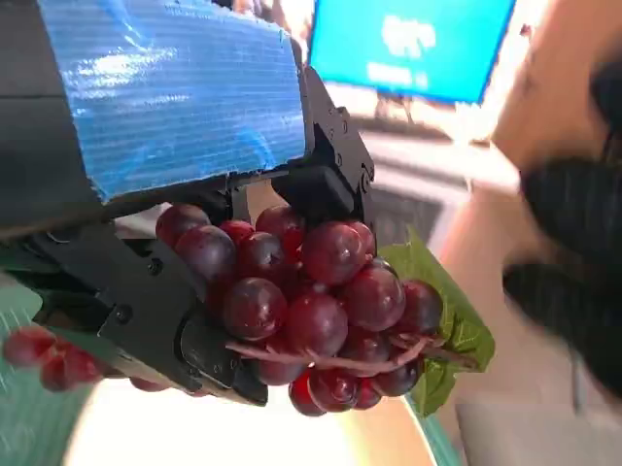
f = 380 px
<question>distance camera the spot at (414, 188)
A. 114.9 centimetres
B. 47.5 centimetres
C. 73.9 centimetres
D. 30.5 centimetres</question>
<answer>A. 114.9 centimetres</answer>
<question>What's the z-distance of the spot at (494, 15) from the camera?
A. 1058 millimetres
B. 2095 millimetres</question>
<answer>A. 1058 millimetres</answer>
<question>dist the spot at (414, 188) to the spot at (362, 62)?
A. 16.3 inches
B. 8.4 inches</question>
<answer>A. 16.3 inches</answer>
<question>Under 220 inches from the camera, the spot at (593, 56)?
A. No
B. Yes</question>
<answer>B. Yes</answer>
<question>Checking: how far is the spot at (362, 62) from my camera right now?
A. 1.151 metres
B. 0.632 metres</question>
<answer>A. 1.151 metres</answer>
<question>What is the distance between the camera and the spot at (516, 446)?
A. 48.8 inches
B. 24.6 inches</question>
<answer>B. 24.6 inches</answer>
